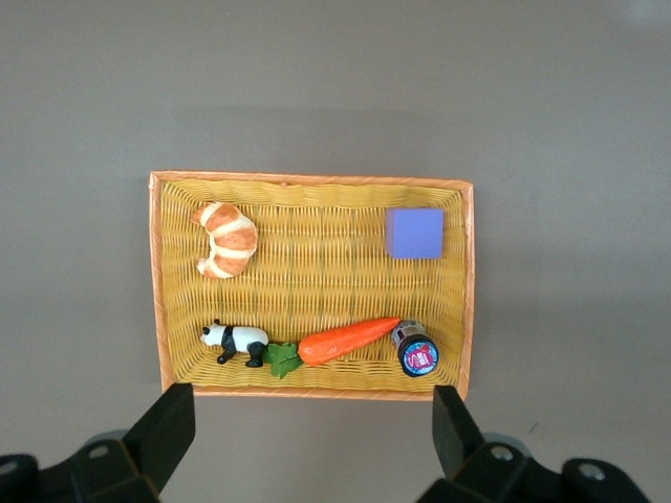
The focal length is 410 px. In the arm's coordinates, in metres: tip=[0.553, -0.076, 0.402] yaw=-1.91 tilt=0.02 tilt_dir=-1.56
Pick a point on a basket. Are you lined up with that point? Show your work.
Basket: at (320, 272)
Going straight down, the gripper lands at: (325, 278)
Offset right in the image ≈ -0.006 m
Offset up in the image ≈ 0.007 m
Image right, in the arm's axes = (cos(yaw), sin(yaw)) = (cos(-1.91), sin(-1.91)) = (-0.333, -0.943)
Image up, in the arm's axes = (-sin(yaw), cos(yaw)) = (0.943, -0.333)
Move = offset right * image right + offset up * image up = -0.006 * (-0.333, -0.943) + 0.007 * (0.943, -0.333) = (0.009, 0.003) m
New position = tip + move = (0.553, -0.076) + (0.009, 0.003) = (0.562, -0.073) m
Distance to move = sqrt(0.009^2 + 0.003^2) = 0.009 m
Lined up (within 0.02 m)? 0.009 < 0.02, so yes
